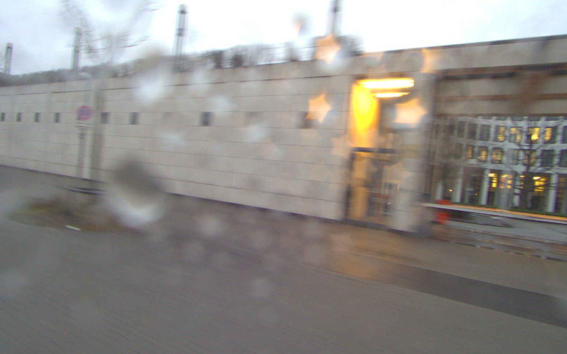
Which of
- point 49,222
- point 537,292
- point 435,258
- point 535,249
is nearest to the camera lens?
point 537,292

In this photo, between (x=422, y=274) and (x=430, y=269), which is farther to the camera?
(x=430, y=269)

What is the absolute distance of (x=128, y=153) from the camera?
1753 centimetres

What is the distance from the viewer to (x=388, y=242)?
30.2 ft

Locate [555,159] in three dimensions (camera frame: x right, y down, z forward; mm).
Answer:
(43158, -2668, 58942)

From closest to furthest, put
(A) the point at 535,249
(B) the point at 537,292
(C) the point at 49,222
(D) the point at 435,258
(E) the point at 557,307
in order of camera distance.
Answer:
(E) the point at 557,307, (B) the point at 537,292, (C) the point at 49,222, (D) the point at 435,258, (A) the point at 535,249

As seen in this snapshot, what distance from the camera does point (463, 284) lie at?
5853mm

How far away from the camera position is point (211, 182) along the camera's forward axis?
48.8ft

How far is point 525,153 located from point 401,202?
164ft

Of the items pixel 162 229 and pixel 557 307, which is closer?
pixel 557 307

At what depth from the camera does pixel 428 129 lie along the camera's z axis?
11.2m

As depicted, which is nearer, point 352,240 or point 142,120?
point 352,240

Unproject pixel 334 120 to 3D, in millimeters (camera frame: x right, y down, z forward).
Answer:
(1735, -1881, 12435)

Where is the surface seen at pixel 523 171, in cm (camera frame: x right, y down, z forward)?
(3990, -80, 6155)

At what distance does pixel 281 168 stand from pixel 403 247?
5784 mm

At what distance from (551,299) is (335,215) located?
701 centimetres

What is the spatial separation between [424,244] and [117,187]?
556 inches

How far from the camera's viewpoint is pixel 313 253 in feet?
22.8

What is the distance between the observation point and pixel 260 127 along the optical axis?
13897 millimetres

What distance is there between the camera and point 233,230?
335 inches

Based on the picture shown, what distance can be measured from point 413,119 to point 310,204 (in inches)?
234

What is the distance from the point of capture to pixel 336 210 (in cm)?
1221

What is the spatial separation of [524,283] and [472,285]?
1338mm
